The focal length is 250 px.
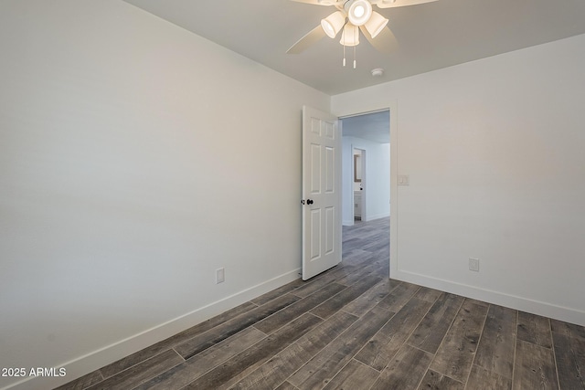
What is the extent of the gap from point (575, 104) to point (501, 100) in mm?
497

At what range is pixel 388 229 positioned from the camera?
6.05m

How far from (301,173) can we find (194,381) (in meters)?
2.21

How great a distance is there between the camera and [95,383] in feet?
4.91

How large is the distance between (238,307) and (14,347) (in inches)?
57.5

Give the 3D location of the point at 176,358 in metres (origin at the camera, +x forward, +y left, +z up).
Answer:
(1.71, 0.79, -1.11)

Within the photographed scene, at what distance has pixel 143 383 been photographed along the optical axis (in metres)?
1.50

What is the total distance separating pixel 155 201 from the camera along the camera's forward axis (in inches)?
73.5

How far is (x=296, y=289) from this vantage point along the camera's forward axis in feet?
9.20

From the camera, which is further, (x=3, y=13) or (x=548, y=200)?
(x=548, y=200)

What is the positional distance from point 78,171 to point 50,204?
9.1 inches

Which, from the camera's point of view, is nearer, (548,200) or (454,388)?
(454,388)

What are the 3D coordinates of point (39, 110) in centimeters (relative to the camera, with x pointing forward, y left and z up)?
(141, 142, 47)

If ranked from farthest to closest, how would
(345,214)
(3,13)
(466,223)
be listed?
(345,214), (466,223), (3,13)

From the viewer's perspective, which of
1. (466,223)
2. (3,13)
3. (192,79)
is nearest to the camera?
(3,13)

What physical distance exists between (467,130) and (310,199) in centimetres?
178

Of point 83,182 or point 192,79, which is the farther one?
point 192,79

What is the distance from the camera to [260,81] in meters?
2.60

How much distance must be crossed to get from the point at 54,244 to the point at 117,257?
34 centimetres

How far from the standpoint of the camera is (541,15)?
1.81 meters

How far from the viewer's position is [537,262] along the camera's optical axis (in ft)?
7.41

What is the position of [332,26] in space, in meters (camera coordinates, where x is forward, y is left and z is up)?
(1.41, -0.22, 0.95)

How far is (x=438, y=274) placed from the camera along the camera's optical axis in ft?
9.14
